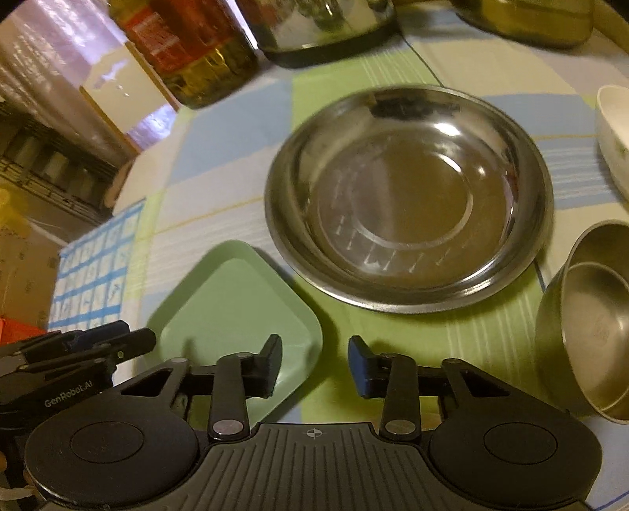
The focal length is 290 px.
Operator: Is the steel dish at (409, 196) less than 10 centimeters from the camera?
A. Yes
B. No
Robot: B. No
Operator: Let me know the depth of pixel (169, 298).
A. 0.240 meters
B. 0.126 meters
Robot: A. 0.240 meters
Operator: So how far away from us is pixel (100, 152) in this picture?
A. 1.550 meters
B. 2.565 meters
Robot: A. 1.550 meters
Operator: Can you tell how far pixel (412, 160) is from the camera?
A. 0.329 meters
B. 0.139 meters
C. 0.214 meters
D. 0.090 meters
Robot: C. 0.214 meters
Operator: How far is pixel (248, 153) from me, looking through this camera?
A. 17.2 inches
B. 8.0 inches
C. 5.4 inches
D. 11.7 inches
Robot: D. 11.7 inches
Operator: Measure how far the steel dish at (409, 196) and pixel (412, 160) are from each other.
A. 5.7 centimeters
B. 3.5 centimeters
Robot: B. 3.5 centimeters
